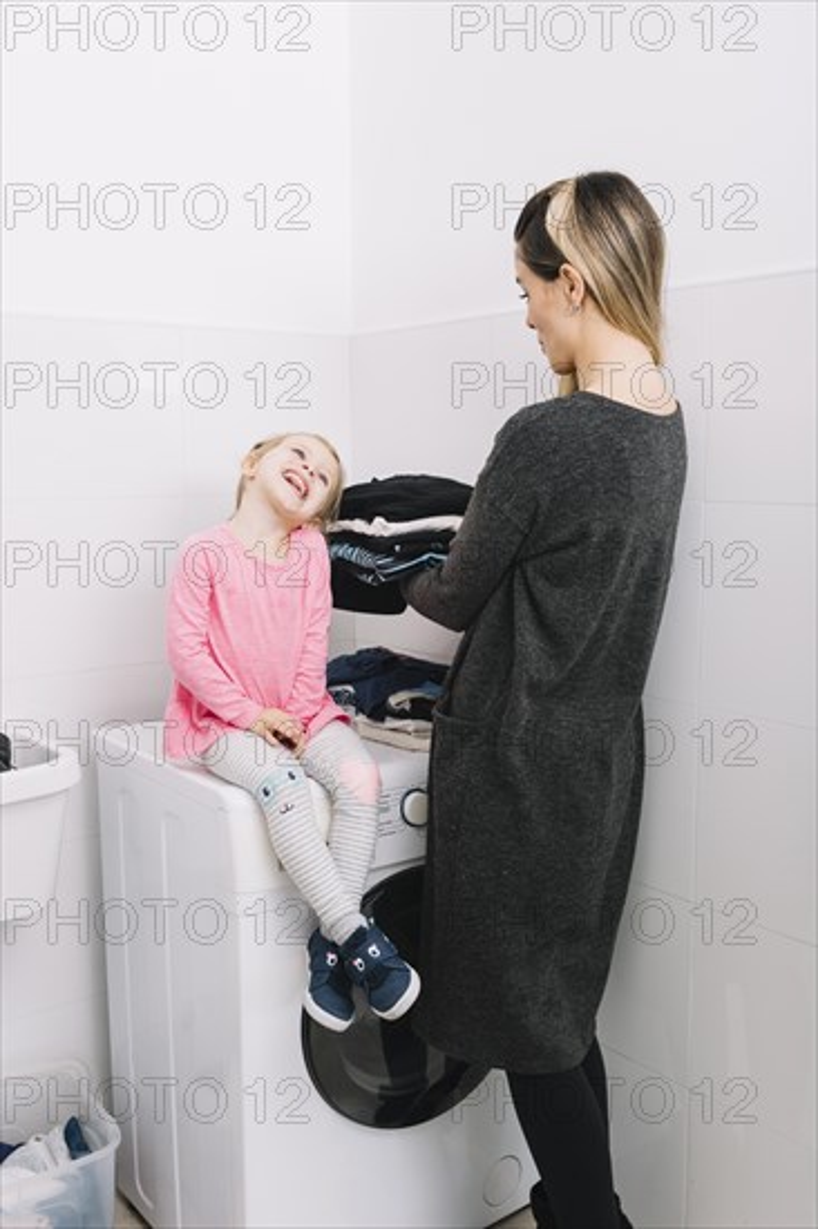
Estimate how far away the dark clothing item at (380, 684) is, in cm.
197.7
